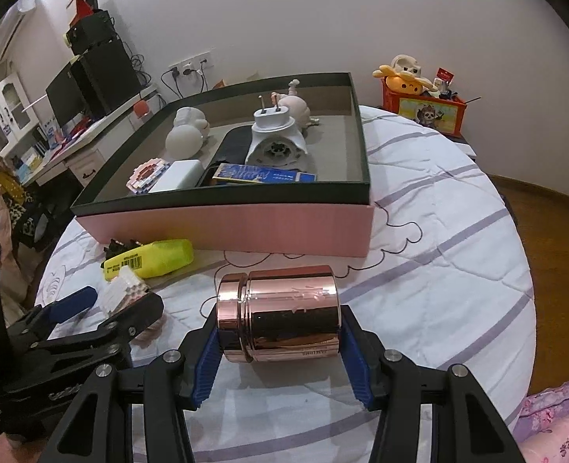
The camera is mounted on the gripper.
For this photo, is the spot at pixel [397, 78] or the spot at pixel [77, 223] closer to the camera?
spot at pixel [77, 223]

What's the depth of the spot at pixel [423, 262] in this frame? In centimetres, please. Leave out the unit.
13.9

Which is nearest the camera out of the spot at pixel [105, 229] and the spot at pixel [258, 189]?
spot at pixel [258, 189]

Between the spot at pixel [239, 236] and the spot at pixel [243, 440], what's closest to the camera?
spot at pixel [243, 440]

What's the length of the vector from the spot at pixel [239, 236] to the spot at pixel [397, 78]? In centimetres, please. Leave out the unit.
86.5

